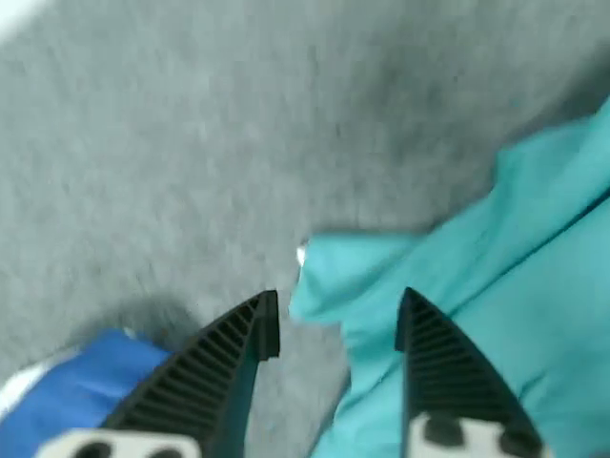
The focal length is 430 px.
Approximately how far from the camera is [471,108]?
23.2 centimetres

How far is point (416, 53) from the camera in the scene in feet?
0.786

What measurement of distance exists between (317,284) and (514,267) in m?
0.105

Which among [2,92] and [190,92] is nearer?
[190,92]

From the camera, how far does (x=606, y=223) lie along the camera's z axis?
0.702ft

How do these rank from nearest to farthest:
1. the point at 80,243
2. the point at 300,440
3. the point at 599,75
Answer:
the point at 599,75 → the point at 300,440 → the point at 80,243

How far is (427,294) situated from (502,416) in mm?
159

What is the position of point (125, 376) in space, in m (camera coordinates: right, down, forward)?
(-0.092, 0.076, 0.223)

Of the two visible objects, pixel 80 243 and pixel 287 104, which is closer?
pixel 287 104

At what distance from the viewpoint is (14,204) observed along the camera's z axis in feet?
0.983

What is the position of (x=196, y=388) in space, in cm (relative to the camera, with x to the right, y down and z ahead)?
(-2.2, 3.3, 9.1)

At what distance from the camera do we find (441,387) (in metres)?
0.088

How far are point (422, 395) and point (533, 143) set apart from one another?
7.21 inches

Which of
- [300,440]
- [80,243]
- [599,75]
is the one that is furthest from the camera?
[80,243]

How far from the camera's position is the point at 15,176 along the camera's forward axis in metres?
0.300

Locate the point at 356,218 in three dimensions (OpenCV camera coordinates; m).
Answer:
(0.030, -0.006, 0.245)

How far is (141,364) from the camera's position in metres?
0.228

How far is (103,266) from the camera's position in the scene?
282 millimetres

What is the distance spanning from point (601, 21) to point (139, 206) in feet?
0.920

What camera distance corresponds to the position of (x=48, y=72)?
0.296 m

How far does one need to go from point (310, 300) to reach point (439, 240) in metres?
0.080

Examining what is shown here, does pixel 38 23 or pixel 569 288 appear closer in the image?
pixel 569 288
